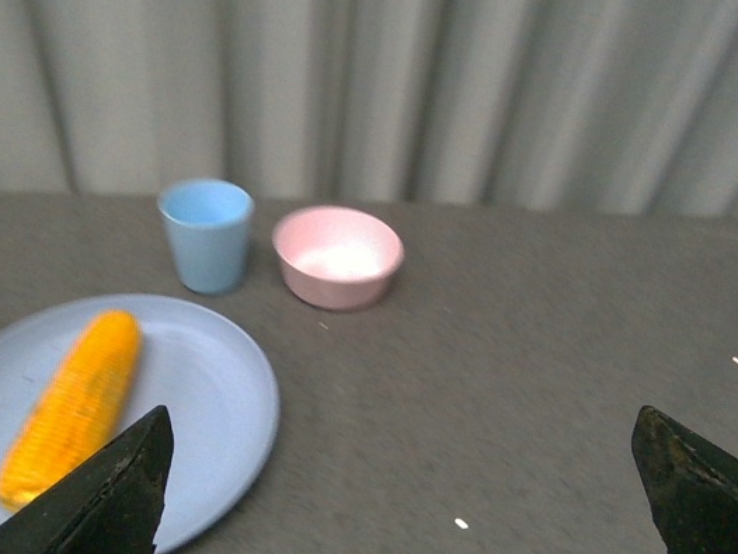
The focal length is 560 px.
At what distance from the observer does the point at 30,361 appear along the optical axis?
1.340ft

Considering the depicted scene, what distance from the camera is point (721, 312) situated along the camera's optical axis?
1.953ft

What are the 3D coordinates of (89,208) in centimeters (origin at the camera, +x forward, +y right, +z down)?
(59.6, -30.5, -7.5)

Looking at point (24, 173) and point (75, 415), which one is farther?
point (24, 173)

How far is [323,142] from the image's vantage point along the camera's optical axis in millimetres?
666

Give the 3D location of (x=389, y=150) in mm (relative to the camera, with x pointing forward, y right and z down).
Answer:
(668, 24, -149)

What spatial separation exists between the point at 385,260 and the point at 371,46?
24.6cm

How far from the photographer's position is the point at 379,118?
65.1cm

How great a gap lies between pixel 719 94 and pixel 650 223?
165 millimetres

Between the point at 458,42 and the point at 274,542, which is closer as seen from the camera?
the point at 274,542

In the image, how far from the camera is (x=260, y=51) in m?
0.586

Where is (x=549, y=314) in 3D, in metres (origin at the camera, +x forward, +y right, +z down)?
(0.554, 0.176, 0.037)

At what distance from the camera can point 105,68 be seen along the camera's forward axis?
0.552 metres

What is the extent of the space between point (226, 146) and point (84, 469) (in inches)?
23.77

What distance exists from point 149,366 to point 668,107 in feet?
2.073

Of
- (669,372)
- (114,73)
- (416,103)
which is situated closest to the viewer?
(669,372)

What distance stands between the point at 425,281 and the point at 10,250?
40.9 centimetres

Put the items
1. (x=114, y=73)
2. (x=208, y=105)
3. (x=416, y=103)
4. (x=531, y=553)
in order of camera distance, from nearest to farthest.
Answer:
(x=531, y=553) < (x=114, y=73) < (x=208, y=105) < (x=416, y=103)

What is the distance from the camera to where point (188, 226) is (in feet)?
1.486

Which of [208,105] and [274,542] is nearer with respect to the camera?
[274,542]

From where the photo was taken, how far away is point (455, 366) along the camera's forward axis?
1.571 ft

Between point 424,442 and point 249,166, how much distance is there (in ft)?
1.330

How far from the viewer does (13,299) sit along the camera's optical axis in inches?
18.60
